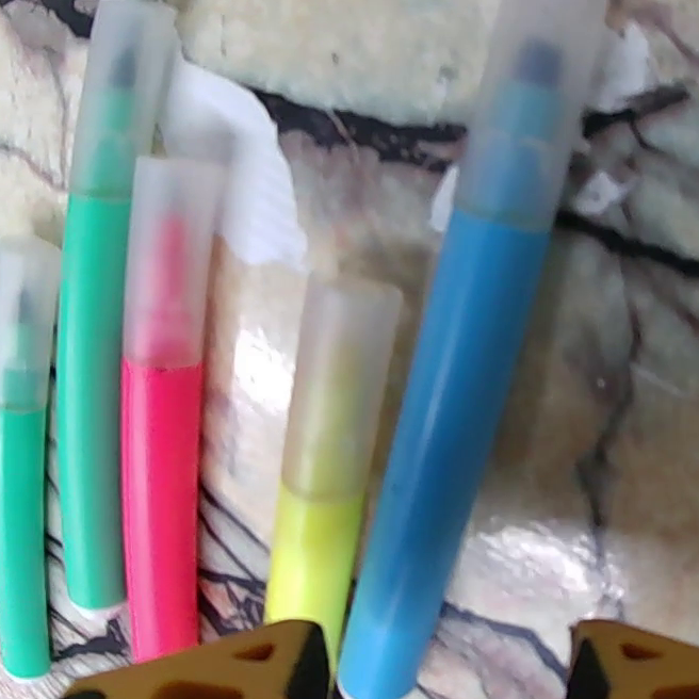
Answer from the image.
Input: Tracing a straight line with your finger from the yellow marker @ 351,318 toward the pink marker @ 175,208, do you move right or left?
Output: left
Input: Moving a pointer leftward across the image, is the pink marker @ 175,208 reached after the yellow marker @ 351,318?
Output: yes
